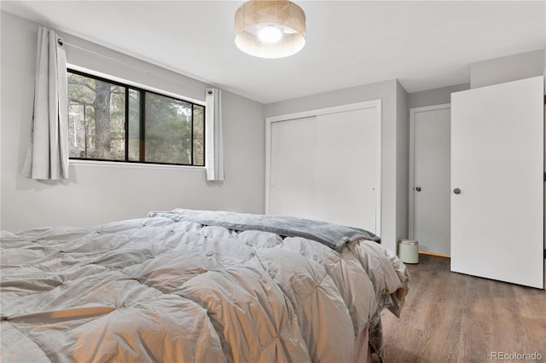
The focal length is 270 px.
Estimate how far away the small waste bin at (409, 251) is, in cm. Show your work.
Edge pixels: (408, 239), (408, 264)
Physical span ≈ 31.0 cm
Span in pixels = 264 − 239 = 25 px
Depth = focal length × physical span ÷ span in pixels = 270 × 31.0 ÷ 25 = 334.8 cm
